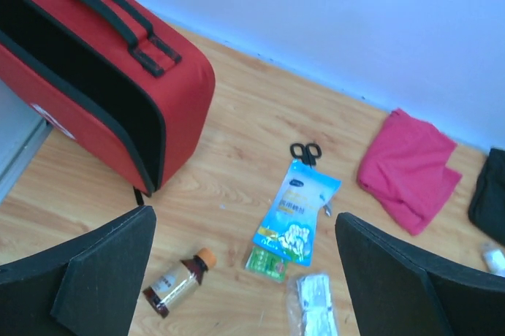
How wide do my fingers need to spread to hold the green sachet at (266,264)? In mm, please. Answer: About 34 mm across.
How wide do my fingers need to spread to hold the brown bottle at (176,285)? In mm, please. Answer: About 41 mm across.
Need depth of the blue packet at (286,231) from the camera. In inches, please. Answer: Around 19.5 in.
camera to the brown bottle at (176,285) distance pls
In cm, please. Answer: It's about 39.5 cm away.
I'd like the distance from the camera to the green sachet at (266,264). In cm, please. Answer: Roughly 46.1 cm from the viewpoint.
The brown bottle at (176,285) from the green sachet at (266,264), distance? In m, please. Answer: Around 0.135 m, point to point.
